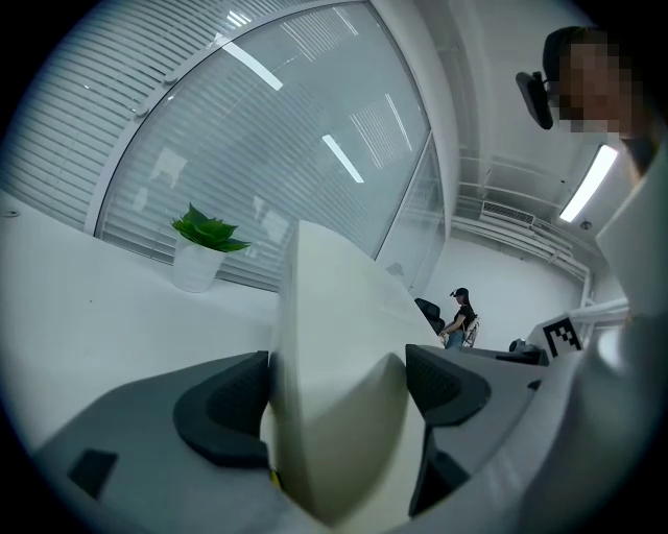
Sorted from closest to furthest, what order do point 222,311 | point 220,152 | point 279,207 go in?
point 222,311 < point 220,152 < point 279,207

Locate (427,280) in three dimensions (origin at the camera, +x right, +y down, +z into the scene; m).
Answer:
(1.536, 0.181, 2.413)

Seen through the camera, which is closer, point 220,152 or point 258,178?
point 220,152

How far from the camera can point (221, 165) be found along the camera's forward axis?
299 mm

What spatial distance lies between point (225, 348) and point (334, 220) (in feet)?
1.867

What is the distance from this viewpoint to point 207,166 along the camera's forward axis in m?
0.276

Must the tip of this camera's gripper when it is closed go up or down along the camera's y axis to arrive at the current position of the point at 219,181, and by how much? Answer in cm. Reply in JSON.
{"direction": "up", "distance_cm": 27.3}

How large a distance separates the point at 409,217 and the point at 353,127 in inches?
31.22

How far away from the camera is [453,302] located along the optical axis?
7.737ft

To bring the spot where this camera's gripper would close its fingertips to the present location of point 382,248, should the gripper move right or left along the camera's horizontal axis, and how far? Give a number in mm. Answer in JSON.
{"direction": "right", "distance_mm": 279}

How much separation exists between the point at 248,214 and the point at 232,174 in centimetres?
11.6

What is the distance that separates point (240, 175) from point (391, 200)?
807mm

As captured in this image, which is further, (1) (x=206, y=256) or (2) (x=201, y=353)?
(1) (x=206, y=256)

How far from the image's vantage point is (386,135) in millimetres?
646

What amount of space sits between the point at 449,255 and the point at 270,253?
10.448ft

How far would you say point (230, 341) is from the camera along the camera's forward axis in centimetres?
19.7

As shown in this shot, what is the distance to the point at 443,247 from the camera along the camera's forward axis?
2.627m

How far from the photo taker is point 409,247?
129.5 centimetres

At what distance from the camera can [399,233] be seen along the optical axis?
3.463 feet

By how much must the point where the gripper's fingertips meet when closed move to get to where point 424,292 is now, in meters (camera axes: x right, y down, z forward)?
(1.600, 0.370, 2.509)

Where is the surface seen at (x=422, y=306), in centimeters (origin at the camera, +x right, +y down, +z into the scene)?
(94.7, 40.4, 157.3)

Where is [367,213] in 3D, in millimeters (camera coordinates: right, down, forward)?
(164, -282, 759)

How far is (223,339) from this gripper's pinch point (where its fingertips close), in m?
0.197

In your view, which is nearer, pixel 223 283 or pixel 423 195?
pixel 223 283

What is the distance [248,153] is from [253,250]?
10.91 inches

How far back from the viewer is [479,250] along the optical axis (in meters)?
2.353

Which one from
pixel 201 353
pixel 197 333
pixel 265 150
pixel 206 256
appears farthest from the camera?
pixel 265 150
